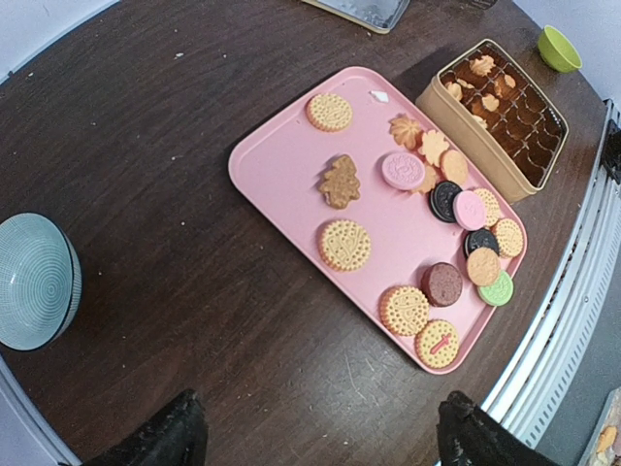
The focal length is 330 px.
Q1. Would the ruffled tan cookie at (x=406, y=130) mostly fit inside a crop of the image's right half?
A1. yes

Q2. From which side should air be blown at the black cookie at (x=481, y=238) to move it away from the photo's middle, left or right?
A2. left

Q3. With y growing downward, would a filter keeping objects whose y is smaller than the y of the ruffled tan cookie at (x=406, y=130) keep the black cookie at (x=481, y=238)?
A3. no

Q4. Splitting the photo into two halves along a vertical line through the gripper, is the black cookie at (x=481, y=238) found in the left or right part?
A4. right

